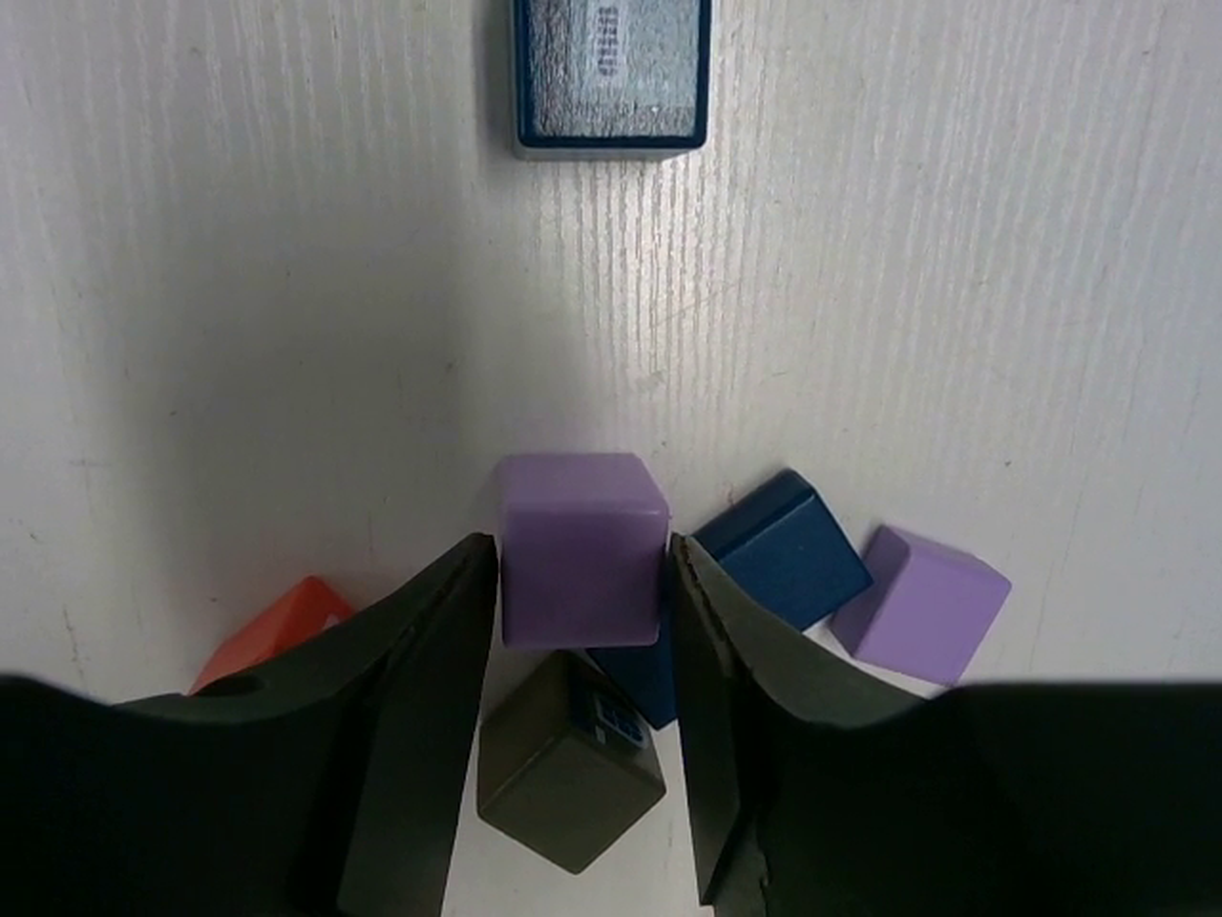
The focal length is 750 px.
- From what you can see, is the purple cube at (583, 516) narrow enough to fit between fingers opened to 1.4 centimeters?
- No.
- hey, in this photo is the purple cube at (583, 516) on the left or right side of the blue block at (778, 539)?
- Left.
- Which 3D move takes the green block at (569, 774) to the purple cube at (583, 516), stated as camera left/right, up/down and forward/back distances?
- Right by 0.3 centimeters, up by 5.3 centimeters, back by 1.7 centimeters.
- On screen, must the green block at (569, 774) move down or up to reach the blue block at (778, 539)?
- Up.
